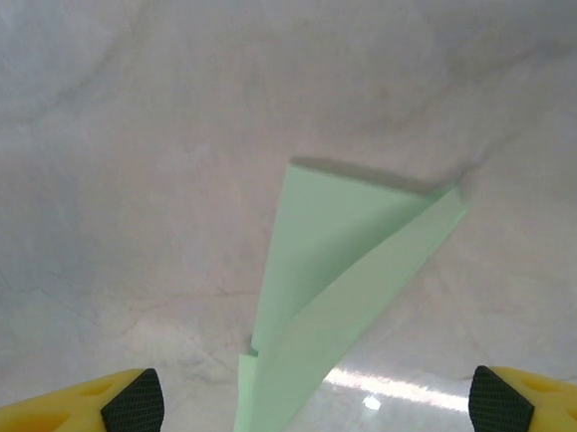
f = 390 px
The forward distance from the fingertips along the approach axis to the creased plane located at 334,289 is 8.9cm.
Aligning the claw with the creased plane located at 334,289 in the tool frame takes 1.0cm right and 3.1cm down.
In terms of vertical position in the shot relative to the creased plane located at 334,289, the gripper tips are further down.
